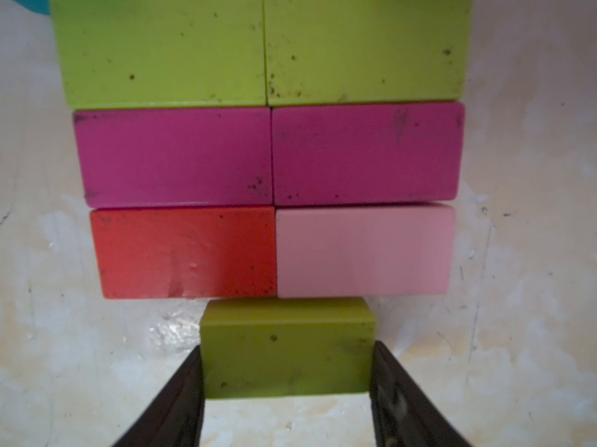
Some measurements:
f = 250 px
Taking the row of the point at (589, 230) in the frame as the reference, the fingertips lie below it.
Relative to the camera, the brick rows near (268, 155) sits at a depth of 7.9cm.
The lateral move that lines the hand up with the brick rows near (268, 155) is 0.4cm left.
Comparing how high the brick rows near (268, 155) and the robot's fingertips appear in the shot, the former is higher.
